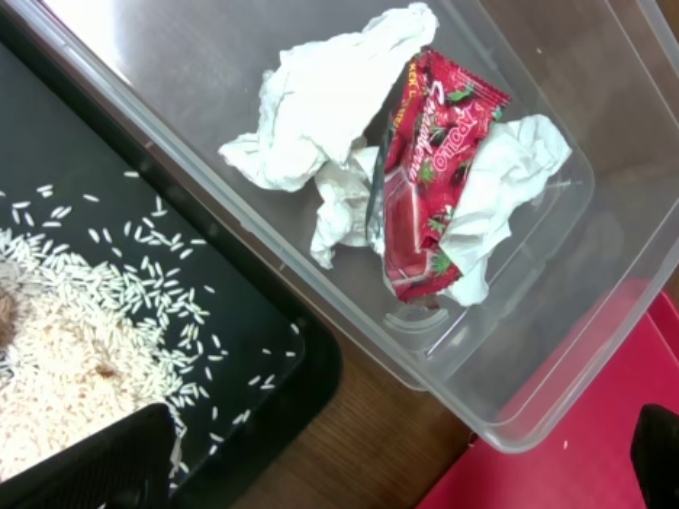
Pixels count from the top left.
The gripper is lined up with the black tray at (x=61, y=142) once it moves 154 mm to the left and 29 mm up.
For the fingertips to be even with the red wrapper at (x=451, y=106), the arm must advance 181 mm.
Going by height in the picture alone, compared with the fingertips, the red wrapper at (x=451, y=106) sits higher.
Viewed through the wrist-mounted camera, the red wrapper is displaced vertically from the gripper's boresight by 38 mm up.
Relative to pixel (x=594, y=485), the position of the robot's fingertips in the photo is higher.
